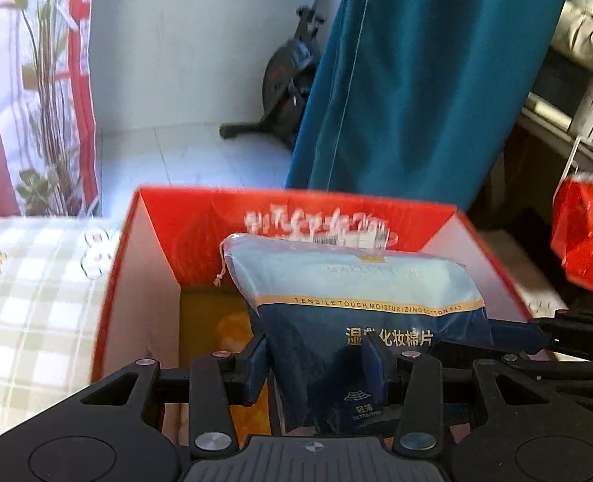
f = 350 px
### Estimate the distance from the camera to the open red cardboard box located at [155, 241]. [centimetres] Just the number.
27.9

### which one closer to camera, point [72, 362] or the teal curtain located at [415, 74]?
point [72, 362]

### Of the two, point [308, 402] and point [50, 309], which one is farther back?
point [50, 309]

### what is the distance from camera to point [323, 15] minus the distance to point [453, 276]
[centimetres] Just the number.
118.0

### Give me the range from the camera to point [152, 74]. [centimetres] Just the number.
159.4

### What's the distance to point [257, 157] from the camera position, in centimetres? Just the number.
169.6

